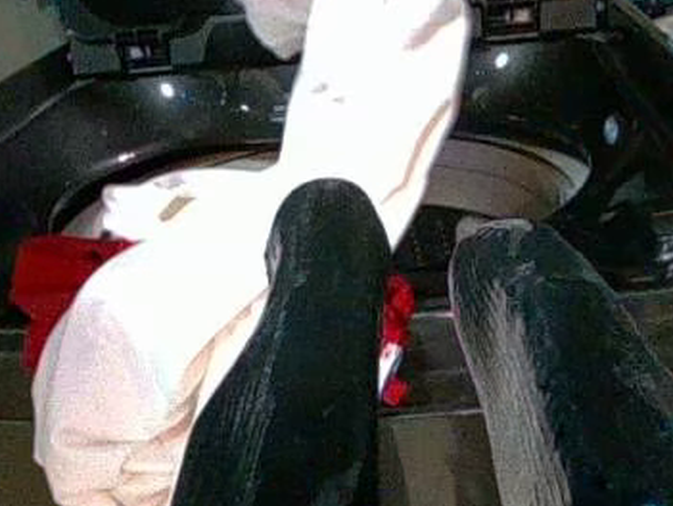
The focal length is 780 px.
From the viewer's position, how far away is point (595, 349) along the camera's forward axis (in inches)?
2.68

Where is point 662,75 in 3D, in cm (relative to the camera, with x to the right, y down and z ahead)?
(24.1, -13.1, 55.5)

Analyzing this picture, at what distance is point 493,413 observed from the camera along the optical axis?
82 mm

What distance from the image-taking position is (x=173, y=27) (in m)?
0.703

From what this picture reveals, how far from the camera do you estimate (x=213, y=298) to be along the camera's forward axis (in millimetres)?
311

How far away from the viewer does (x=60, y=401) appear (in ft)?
1.054

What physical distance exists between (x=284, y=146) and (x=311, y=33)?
0.045 metres

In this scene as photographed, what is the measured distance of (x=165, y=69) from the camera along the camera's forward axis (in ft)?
2.364

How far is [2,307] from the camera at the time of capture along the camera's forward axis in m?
0.461

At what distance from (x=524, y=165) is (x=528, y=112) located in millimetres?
45

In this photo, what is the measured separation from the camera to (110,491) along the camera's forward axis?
33.0 centimetres

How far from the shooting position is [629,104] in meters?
0.574

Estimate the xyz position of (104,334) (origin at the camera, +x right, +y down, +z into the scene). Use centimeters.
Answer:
(-9.2, 3.2, 31.6)

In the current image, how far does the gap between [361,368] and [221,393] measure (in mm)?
13

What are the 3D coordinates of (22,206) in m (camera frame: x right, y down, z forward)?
(-0.247, -0.038, 0.620)

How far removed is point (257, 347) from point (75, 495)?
0.965 ft

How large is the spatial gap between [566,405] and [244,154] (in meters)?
0.665

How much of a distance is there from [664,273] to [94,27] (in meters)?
0.561
